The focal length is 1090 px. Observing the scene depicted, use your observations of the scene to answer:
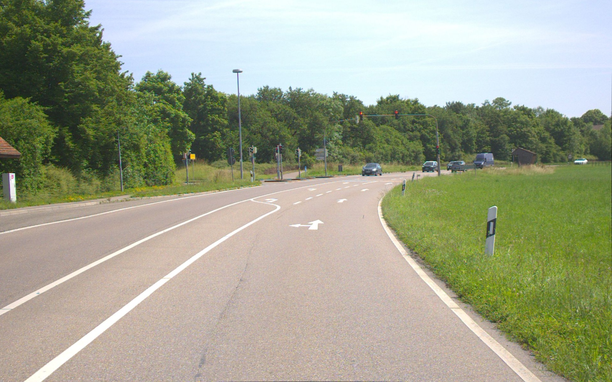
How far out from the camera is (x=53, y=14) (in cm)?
6253

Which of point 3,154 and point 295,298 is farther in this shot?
point 3,154

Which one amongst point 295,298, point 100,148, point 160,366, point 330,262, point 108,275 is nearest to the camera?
point 160,366

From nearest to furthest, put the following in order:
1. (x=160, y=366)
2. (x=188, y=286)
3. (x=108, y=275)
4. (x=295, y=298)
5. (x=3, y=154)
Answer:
1. (x=160, y=366)
2. (x=295, y=298)
3. (x=188, y=286)
4. (x=108, y=275)
5. (x=3, y=154)

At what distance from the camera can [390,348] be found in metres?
9.16

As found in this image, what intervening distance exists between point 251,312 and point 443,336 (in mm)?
2412

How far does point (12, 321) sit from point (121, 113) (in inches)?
2069

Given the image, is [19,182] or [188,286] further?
[19,182]

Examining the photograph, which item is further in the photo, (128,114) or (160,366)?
(128,114)

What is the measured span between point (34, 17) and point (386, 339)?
56.5 meters

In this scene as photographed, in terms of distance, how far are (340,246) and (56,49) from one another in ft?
143

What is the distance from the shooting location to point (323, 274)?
51.0 ft

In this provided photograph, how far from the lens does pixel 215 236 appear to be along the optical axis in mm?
23981

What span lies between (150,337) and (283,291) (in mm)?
3924

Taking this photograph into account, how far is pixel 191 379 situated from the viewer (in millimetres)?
7814

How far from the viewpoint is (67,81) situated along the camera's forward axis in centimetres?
6269

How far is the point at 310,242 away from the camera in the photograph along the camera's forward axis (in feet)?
72.0

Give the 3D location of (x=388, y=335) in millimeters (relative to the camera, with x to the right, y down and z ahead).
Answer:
(765, 1343, 9925)

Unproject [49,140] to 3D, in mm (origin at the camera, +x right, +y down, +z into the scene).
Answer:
(-12339, -2270, 53003)

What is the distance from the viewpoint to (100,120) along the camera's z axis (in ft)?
204

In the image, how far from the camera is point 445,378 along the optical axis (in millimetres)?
7911

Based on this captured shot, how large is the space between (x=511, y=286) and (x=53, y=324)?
16.9 ft

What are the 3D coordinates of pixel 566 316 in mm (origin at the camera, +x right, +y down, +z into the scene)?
(2417, 1188, 10053)
